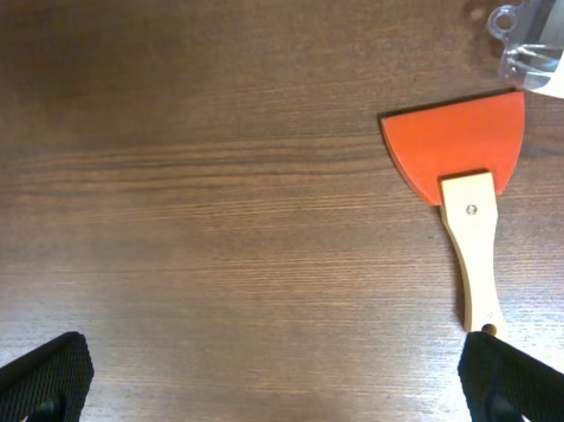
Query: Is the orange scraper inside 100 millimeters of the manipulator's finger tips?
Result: no
